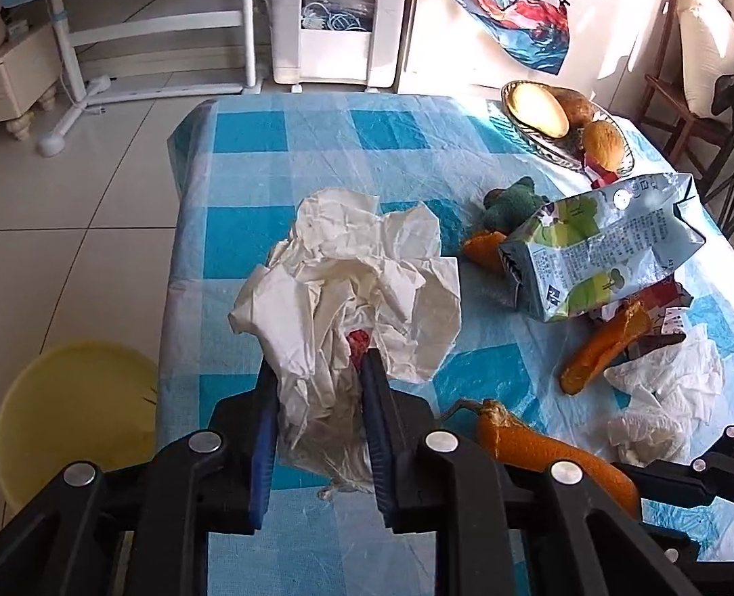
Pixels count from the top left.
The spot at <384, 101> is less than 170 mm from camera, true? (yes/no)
no
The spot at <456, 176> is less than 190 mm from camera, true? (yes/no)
no
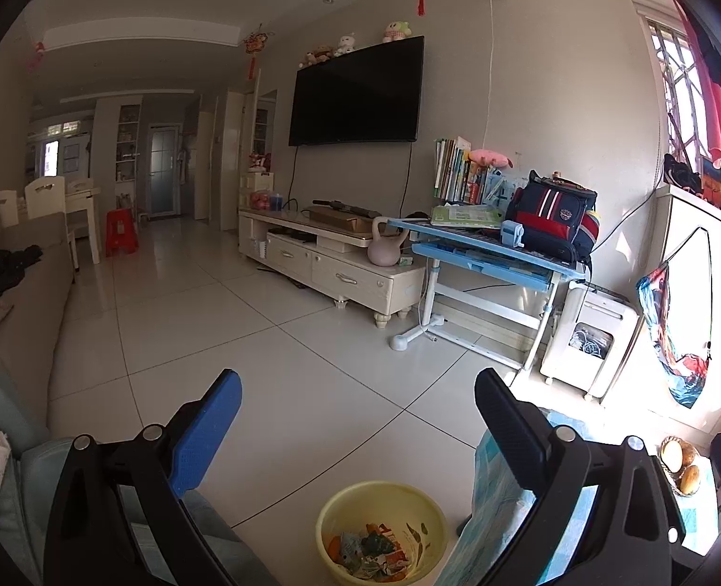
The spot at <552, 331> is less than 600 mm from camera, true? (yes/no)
no
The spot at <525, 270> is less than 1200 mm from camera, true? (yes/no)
yes
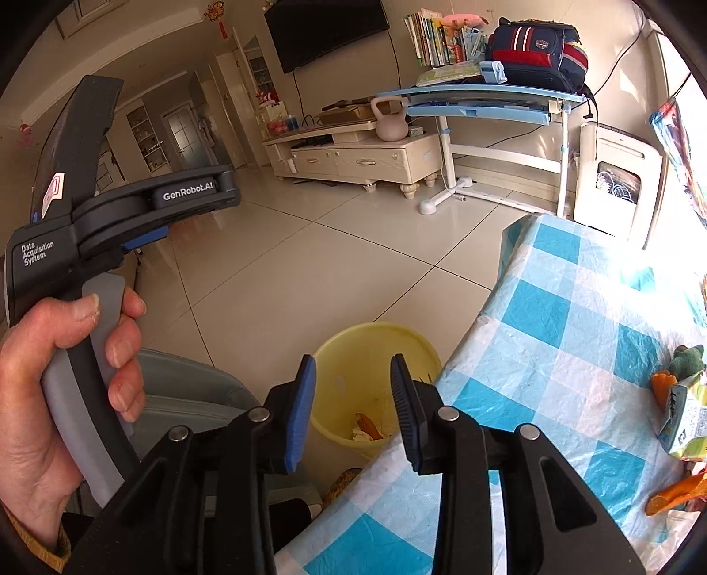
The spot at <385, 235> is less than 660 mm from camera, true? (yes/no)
no
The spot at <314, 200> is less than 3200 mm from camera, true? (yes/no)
yes
